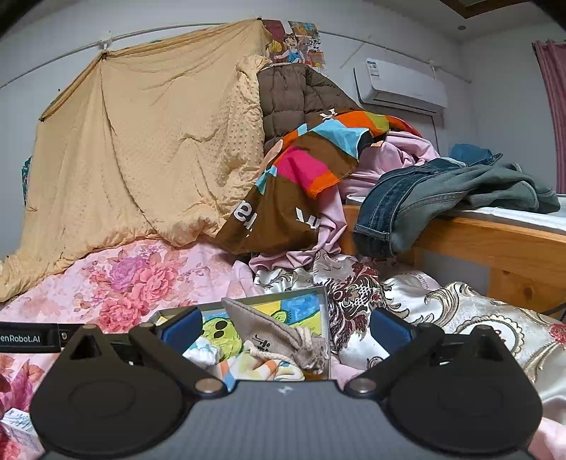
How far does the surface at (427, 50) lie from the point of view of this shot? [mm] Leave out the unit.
1638

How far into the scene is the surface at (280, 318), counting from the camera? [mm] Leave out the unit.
427

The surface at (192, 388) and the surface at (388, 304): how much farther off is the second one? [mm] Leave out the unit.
267

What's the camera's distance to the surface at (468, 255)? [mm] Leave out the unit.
301

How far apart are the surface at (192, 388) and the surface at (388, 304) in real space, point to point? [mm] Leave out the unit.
312

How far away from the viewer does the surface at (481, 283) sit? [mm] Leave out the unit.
285

